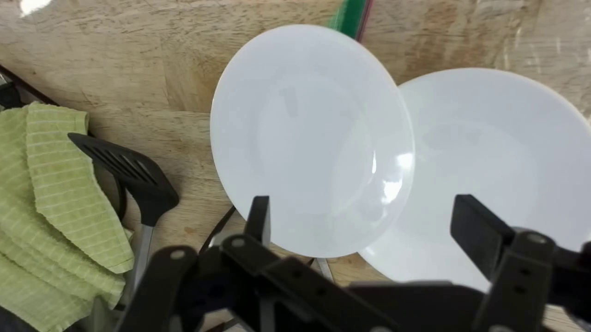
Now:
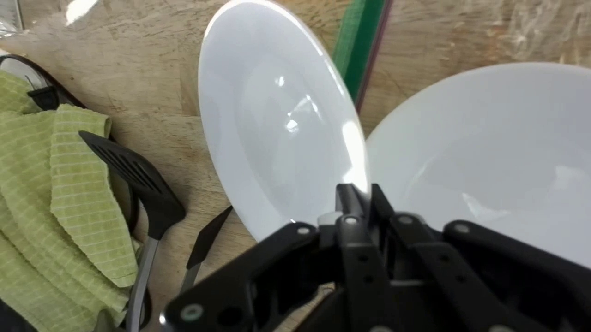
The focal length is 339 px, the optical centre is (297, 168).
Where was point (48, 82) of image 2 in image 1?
[7, 78]
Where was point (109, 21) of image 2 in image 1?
[76, 15]
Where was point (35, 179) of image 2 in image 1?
[11, 180]
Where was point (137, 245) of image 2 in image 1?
[130, 233]
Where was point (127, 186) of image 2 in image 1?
[114, 179]
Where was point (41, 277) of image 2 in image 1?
[30, 275]
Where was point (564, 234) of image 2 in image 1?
[497, 194]
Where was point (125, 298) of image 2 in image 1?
[122, 282]
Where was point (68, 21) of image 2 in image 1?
[23, 12]
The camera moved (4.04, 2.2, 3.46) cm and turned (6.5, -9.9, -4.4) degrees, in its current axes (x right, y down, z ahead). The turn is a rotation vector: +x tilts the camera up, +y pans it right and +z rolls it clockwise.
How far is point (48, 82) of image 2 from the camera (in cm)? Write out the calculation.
Match in image 1: (7, 78)
Lens distortion: small
With the camera's turn undone = (7, 78) rotated by (-6.5, 9.9, 4.4) degrees = (106, 109)
Disparity in x = 106 - 48 = 58 px
Pixels from centre = 106 - 297 = -191 px
Depth = (focal length × move right - pixels from centre × move ahead) / disparity = (339 × 4.04 - (-191) × 3.46) / 58 = (1369.56 - (-660.86)) / 58 = 2030.42 / 58 = 35.0 cm
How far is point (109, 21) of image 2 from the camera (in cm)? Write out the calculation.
Match in image 1: (76, 15)
Lens distortion: small
With the camera's turn undone = (76, 15) rotated by (-6.5, 9.9, 4.4) degrees = (168, 58)
Disparity in x = 168 - 109 = 59 px
Pixels from centre = 168 - 297 = -129 px
Depth = (focal length × move right - pixels from centre × move ahead) / disparity = (339 × 4.04 - (-129) × 3.46) / 59 = (1369.56 - (-446.34)) / 59 = 1815.9 / 59 = 30.8 cm
